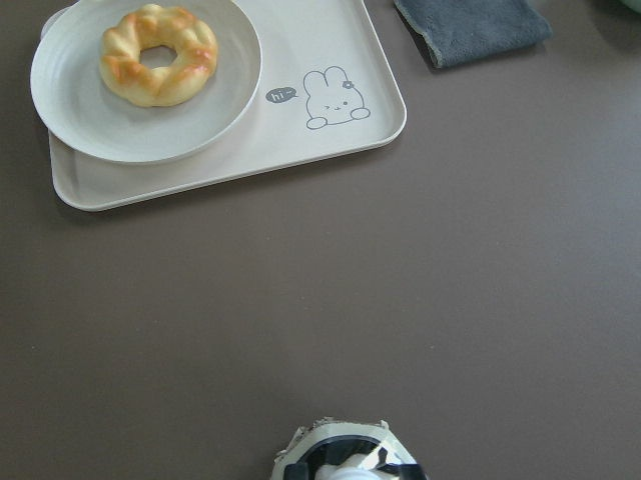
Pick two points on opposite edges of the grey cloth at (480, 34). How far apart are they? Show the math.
Physical size ≈ 12.5 cm
Opposite edges: (421, 34), (551, 34)
Size in pixels = 551 - 421 = 130 px
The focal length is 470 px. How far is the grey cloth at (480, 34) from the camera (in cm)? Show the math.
Distance from the camera = focal length * physical size / size in pixels = 470 * 12.5 / 130 = 45.2 cm
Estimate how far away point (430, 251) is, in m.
0.382
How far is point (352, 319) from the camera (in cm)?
36.1
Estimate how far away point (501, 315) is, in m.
0.365
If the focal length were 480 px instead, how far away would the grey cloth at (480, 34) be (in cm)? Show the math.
Distance from the camera = focal length * physical size / size in pixels = 480 * 12.5 / 130 = 46.2 cm
